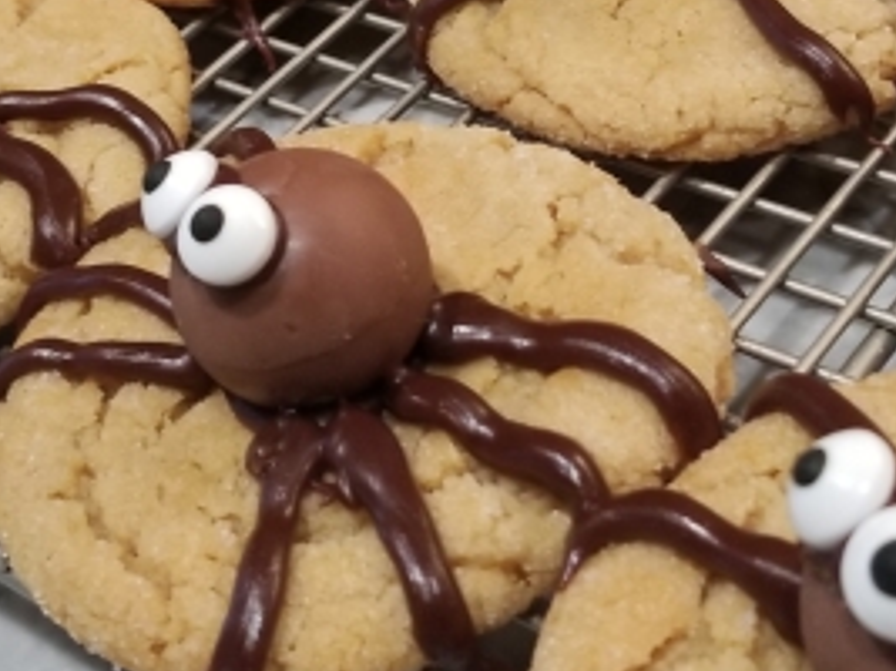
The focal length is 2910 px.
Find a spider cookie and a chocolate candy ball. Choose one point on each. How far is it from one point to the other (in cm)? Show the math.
Spider cookie: pixel (340, 400), depth ~ 28.1 cm
Chocolate candy ball: pixel (317, 286), depth ~ 26.9 cm
Difference in the image plane ~ 1.2 cm
Depth difference = 28.1 - 26.9 = 1.2 cm
Distance = sqrt(difference in the image plane**2 + depth difference**2) = sqrt(1.2**2 + 1.2**2) = 1.7 cm
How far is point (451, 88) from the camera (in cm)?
33.4
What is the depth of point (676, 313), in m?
0.28
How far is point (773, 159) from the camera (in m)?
0.32
